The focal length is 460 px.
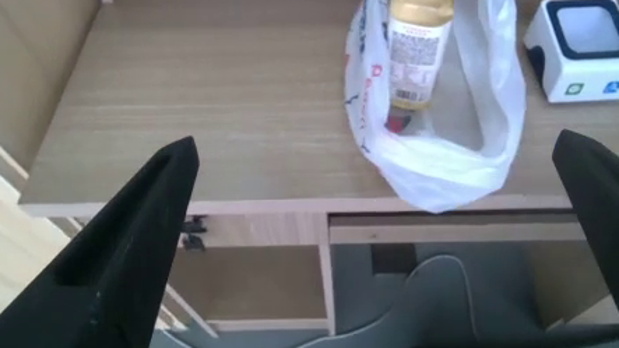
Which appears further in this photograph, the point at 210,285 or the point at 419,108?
the point at 210,285

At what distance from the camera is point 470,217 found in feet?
1.800

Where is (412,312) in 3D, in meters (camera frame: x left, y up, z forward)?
(-0.253, -0.336, 1.112)

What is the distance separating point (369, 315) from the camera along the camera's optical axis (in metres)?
1.117

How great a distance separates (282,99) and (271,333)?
2.385 ft

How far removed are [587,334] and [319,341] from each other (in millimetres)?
637

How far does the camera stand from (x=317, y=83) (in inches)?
22.35

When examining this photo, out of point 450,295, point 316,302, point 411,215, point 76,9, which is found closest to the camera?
point 411,215

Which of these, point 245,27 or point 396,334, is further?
point 396,334

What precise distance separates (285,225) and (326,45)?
241 mm

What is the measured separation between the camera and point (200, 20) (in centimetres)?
64.5

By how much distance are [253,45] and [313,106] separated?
0.447 ft

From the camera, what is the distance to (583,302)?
898mm

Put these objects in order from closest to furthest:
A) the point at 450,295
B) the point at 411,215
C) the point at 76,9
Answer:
the point at 411,215
the point at 76,9
the point at 450,295

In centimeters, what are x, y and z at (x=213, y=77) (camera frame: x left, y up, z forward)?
(11.9, 12.1, 58.2)

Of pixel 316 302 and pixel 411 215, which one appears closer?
pixel 411 215

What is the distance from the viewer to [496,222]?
0.545 metres

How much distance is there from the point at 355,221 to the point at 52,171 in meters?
0.345

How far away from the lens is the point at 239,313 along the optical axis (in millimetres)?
1029

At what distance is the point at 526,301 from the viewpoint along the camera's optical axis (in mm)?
1109

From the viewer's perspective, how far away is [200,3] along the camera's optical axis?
0.665 metres

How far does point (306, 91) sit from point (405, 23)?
0.162 m

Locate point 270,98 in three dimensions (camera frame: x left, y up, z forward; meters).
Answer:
(0.046, 0.091, 0.558)
